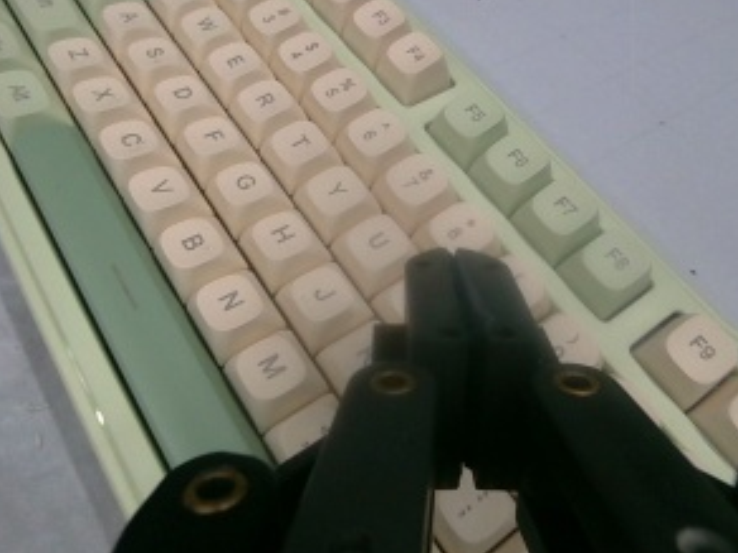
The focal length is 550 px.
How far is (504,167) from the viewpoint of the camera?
0.147 metres

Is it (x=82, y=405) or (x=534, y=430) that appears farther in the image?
(x=82, y=405)

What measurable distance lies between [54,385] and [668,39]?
0.922ft

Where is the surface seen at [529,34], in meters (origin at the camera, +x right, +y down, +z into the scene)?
(0.072, -0.108, 0.240)

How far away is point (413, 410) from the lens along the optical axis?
6.8 centimetres

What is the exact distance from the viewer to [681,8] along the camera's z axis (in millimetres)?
262

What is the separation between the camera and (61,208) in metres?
0.140

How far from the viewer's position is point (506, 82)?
0.731ft

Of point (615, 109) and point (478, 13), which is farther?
point (478, 13)

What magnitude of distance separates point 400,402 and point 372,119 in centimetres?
10.4

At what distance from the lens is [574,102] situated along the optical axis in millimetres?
220

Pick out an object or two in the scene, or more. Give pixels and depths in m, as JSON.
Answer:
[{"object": "keys", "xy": [377, 248], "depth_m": 0.137}]

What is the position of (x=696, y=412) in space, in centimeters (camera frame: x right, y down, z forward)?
(7.6, 3.2, 12.2)

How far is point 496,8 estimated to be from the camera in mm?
247

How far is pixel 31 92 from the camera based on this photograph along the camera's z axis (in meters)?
0.157

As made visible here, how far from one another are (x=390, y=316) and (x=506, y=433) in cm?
5.6

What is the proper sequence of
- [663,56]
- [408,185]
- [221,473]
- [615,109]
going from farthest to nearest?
1. [663,56]
2. [615,109]
3. [408,185]
4. [221,473]
